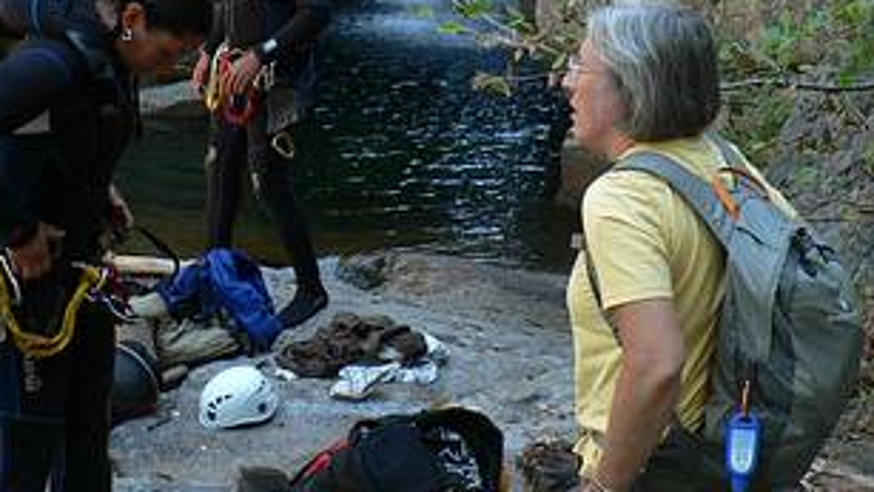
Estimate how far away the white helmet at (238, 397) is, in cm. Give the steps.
Edge pixels: (198, 400), (279, 400)
True size: about 30.5 cm
Size in the image = 279 - 198 = 81 px
Focal length: about 1690 px
Distance from the camera = focal length * true size / size in the image = 1690 * 30.5 / 81 = 636.4 cm
